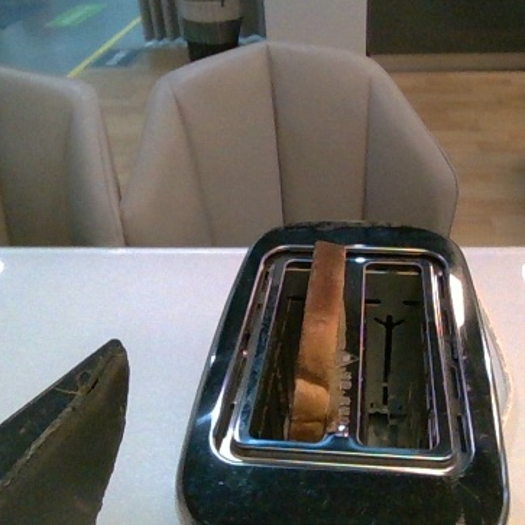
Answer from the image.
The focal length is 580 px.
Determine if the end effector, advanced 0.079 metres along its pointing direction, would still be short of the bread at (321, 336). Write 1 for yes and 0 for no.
1
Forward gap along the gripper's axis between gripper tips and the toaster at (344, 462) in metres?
Depth-wise, along the approach, the toaster at (344, 462) lies in front of the fingers by 0.097 metres.
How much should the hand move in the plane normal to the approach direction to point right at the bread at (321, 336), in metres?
To center the bread at (321, 336) on the tool axis, the gripper moves 0.006 metres left and 0.119 metres down.
